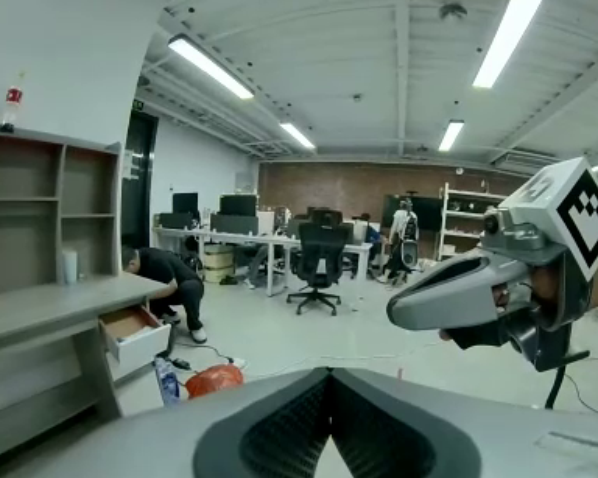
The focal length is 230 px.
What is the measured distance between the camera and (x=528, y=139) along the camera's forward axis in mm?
2830

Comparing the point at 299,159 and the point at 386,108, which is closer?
the point at 386,108

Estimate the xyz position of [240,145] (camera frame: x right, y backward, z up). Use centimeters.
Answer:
(-135.6, -522.7, 214.0)

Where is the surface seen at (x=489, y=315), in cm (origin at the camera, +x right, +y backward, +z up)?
(12.5, -12.0, -4.9)

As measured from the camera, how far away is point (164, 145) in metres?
3.977

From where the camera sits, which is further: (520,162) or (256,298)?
(520,162)

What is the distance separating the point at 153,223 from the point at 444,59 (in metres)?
4.894

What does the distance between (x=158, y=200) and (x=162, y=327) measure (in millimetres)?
3994

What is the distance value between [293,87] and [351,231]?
2.353 metres

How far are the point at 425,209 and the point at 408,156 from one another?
1.249 meters

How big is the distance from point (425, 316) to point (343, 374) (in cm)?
8.8

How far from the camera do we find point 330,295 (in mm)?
2846

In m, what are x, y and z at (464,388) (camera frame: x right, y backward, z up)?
(1.106, -1.173, -1.016)

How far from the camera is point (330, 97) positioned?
329.3cm

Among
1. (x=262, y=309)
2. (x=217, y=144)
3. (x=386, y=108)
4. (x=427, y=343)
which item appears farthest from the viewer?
(x=217, y=144)

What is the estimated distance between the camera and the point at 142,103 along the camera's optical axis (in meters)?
2.838

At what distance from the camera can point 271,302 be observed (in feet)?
9.135

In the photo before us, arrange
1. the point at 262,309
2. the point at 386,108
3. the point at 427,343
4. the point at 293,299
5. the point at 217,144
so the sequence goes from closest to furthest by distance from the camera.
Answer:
the point at 427,343
the point at 262,309
the point at 293,299
the point at 386,108
the point at 217,144

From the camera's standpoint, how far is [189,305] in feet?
5.946

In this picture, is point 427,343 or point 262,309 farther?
point 262,309

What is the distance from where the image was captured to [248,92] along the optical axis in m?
2.562

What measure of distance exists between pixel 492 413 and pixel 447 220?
520.5 centimetres

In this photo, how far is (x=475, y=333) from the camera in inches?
6.51
